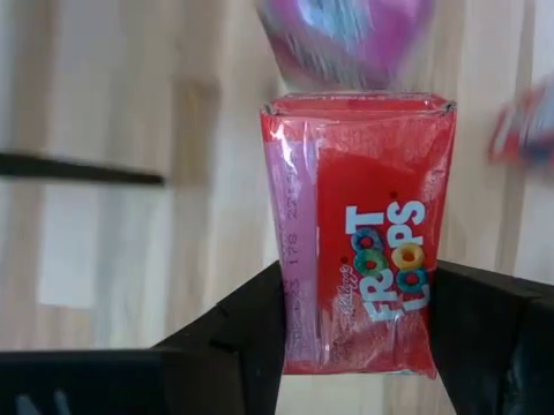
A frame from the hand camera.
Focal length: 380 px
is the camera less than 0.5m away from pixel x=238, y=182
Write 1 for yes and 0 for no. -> 1
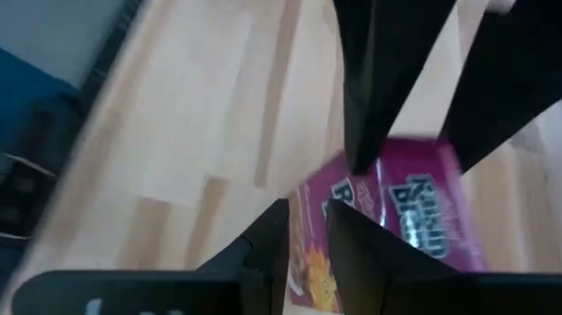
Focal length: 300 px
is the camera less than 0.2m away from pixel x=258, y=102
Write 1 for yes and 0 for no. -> 0
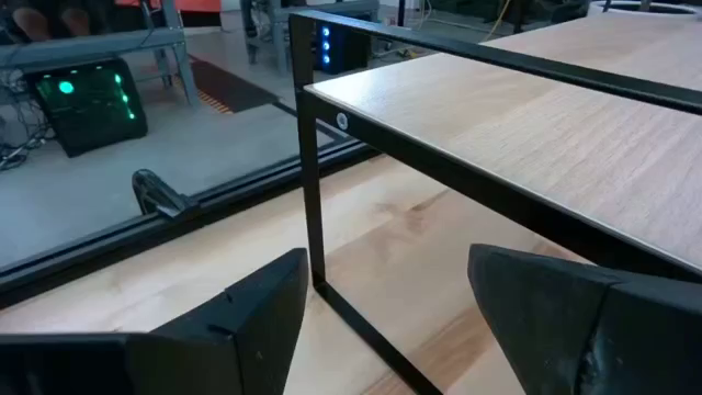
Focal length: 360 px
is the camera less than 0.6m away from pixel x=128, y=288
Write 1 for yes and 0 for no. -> 1
